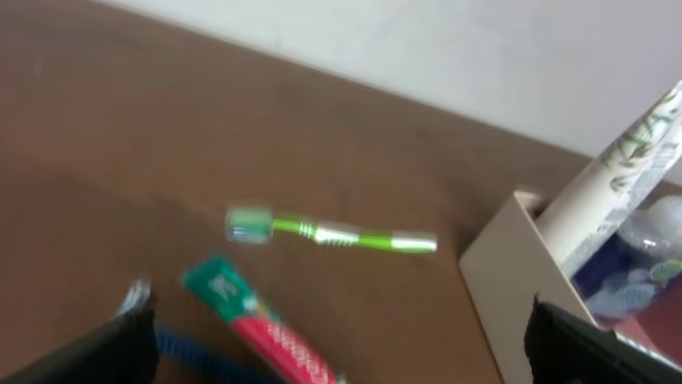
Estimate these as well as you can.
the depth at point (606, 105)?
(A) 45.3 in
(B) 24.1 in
B
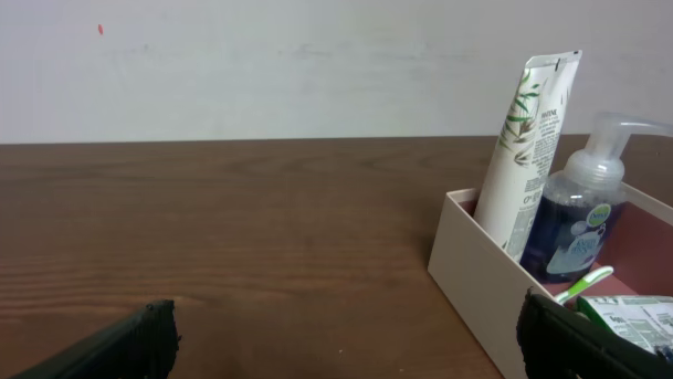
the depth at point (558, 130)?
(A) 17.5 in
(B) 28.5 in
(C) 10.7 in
C
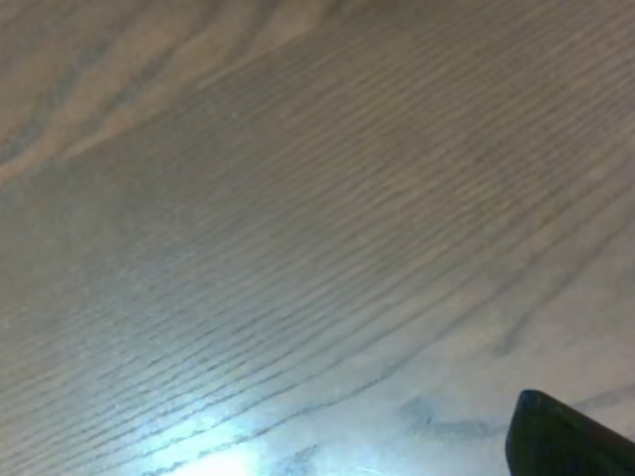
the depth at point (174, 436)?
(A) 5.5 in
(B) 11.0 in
B
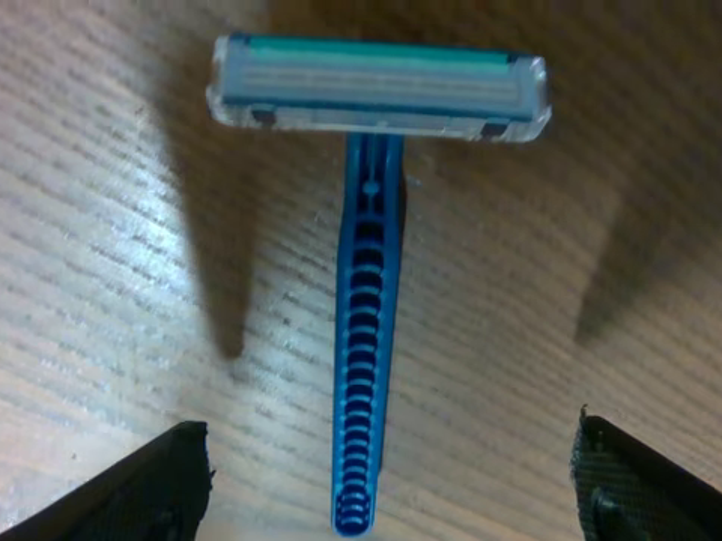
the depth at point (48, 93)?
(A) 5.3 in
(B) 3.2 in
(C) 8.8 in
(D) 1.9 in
B
